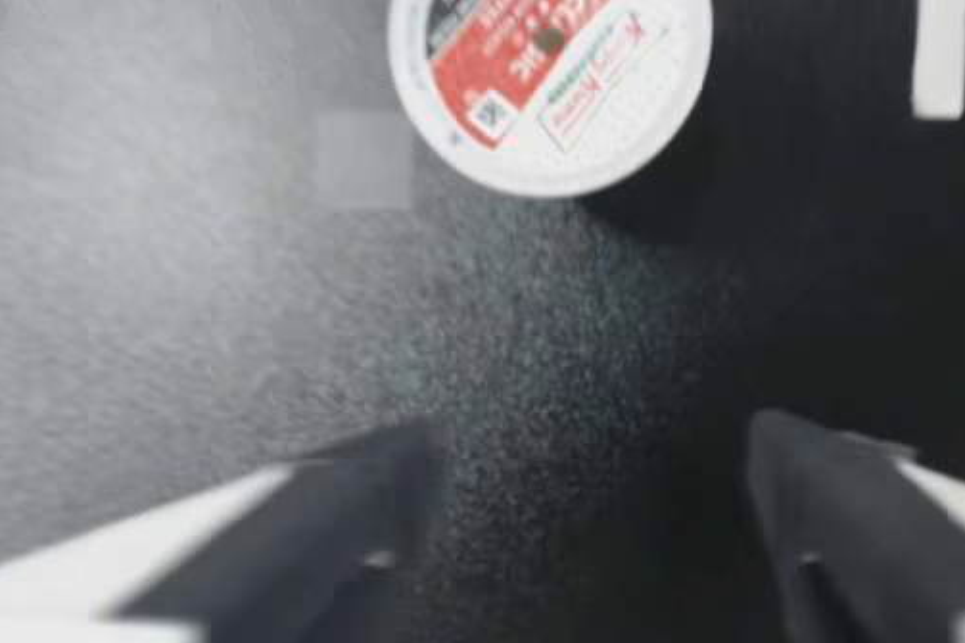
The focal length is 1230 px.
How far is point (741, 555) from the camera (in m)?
0.228
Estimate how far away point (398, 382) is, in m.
0.231
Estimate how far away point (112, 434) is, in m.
0.236
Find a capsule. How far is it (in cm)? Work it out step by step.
Pixel: (551, 66)
Endpoints: (396, 82), (703, 82)
Size in the image = 703 - 396 = 307 px
Physical size ≈ 4.8 cm
Depth = focal length * physical size / size in the image = 1230 * 4.8 / 307 = 19.2 cm
